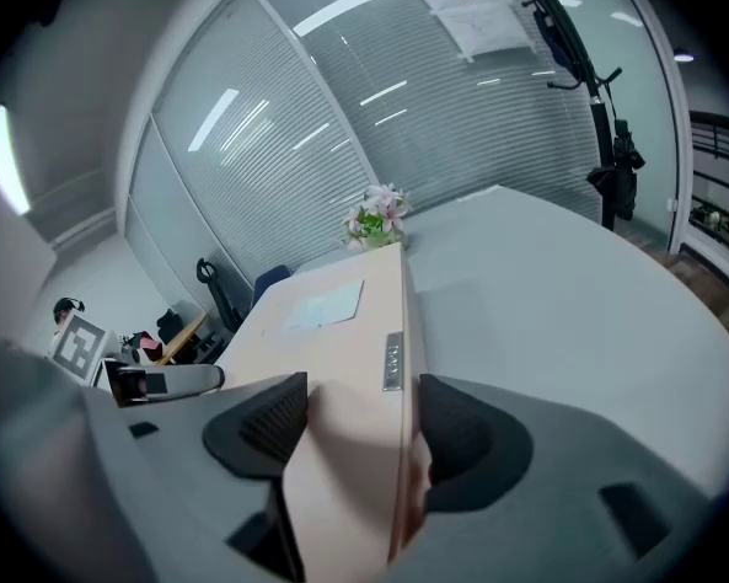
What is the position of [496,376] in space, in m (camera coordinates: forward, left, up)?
(0.148, -0.125, -0.082)

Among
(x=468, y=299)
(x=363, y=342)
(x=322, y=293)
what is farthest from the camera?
(x=468, y=299)

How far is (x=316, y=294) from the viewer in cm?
16.5

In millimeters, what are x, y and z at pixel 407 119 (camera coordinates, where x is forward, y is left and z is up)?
(519, -161, 626)

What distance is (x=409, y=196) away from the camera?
69.3cm

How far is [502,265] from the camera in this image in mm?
257

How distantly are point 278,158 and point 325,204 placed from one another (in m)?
0.315

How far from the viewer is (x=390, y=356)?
4.25 inches

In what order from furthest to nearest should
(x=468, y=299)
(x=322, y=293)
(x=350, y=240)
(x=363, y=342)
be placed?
(x=350, y=240), (x=468, y=299), (x=322, y=293), (x=363, y=342)

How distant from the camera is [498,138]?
18.49 inches

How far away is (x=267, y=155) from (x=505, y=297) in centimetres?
101.6

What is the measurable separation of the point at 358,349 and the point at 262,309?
0.452 ft

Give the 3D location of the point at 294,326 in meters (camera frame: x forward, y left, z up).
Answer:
(0.147, 0.058, -0.029)

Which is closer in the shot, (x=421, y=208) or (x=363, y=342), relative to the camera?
(x=363, y=342)

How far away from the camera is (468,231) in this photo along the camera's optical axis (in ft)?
1.280

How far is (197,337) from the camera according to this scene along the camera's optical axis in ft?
4.964

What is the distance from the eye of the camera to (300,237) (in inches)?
35.98

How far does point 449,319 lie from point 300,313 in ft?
0.616

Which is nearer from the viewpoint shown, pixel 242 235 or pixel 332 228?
pixel 332 228

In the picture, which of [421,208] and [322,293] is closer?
[322,293]

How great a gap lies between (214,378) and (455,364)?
0.249 meters

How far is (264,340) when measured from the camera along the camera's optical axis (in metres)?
0.149

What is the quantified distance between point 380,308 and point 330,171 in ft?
2.555
